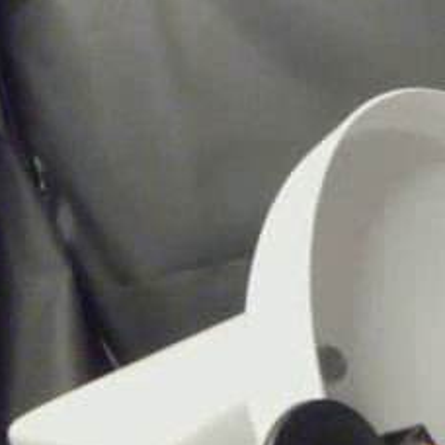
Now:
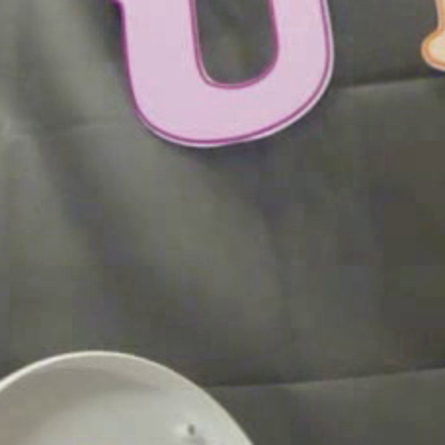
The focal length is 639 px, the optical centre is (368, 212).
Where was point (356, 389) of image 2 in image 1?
out of view
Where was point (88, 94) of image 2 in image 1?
out of view
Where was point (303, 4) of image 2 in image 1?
out of view
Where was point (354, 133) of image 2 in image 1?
out of view
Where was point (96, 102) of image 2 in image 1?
out of view
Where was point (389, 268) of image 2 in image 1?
out of view
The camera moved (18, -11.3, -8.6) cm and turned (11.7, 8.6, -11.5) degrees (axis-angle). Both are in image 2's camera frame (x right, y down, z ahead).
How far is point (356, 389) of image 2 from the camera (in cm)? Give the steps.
In image 1: out of view, so can't triangulate
Depth by eye: about 66.7 cm
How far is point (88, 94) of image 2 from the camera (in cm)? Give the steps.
In image 1: out of view, so can't triangulate
Depth by eye: about 72.6 cm
